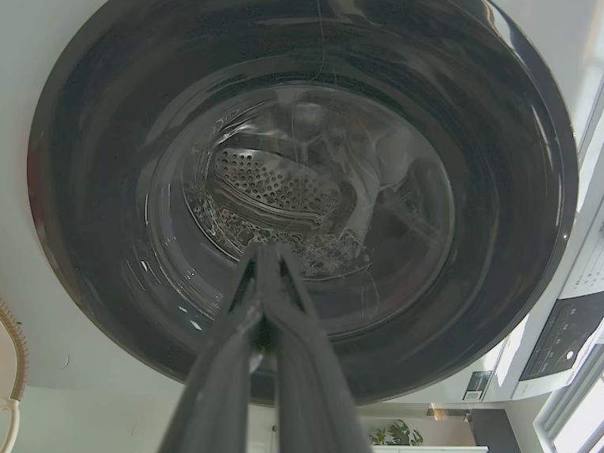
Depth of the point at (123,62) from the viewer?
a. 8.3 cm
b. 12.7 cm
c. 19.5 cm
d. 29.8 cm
d. 29.8 cm

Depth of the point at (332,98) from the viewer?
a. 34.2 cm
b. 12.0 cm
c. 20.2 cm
a. 34.2 cm

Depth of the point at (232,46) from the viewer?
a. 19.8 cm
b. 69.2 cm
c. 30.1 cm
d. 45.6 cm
c. 30.1 cm

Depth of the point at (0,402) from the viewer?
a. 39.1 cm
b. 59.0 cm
a. 39.1 cm

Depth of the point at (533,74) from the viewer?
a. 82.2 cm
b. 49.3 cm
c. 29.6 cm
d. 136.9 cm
c. 29.6 cm

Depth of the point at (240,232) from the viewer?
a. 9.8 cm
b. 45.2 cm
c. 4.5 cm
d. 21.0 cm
b. 45.2 cm

